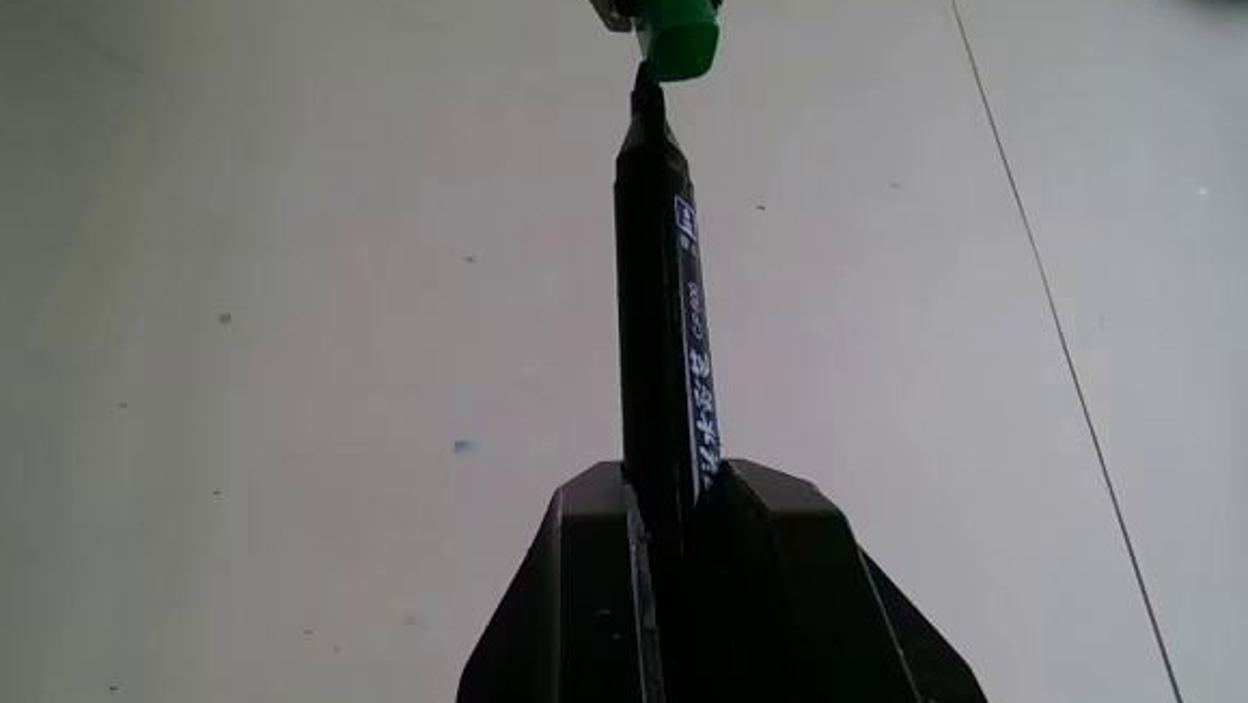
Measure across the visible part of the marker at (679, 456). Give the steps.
Physical size ≈ 1.1 cm
Opposite edges: (623, 460), (720, 454)
Apparent size = sqrt((720 - 623)^2 + (460 - 454)^2) = 97 px
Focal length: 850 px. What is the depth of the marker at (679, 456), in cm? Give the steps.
Depth = focal length * physical size / apparent size = 850 * 1.1 / 97 = 9.6 cm
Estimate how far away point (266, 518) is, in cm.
15.7
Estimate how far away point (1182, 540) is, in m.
0.24
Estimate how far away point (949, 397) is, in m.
0.23
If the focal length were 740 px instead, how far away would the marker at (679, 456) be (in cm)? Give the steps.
Depth = focal length * physical size / apparent size = 740 * 1.1 / 97 = 8.4 cm
